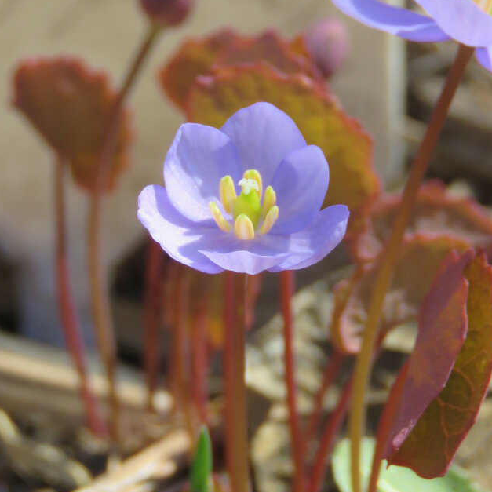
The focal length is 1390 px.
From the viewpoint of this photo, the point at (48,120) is 253 millimeters away.
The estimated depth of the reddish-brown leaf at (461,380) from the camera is 182 millimeters.
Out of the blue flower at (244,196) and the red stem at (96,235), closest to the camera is the blue flower.
